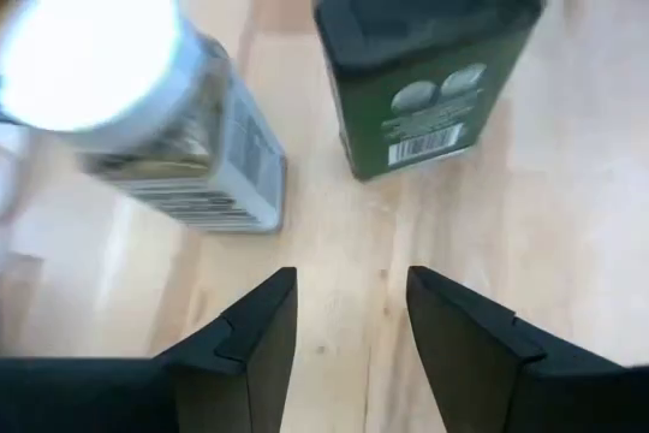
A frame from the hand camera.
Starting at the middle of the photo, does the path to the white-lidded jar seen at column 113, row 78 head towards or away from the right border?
away from
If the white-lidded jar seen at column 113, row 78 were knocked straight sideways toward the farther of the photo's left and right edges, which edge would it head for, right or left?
right
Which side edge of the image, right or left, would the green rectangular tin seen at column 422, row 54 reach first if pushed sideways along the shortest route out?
right
